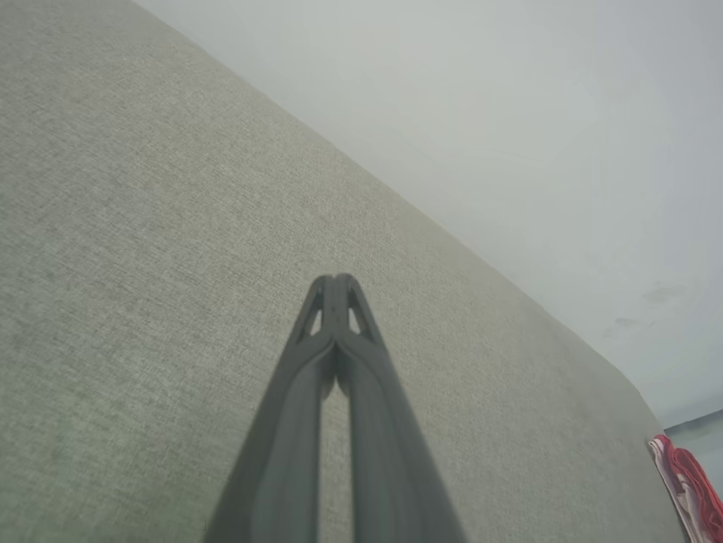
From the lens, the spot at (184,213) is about 21.2 centimetres away.
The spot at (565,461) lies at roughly 31.7 centimetres from the camera.
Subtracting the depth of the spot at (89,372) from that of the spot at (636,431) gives 33.6 centimetres.
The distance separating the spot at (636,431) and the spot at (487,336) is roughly 30.2 centimetres.
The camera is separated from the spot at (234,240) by 22.5 centimetres.
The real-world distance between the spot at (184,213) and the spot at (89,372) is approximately 10.3 centimetres.
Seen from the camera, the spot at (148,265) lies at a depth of 18.0 centimetres.
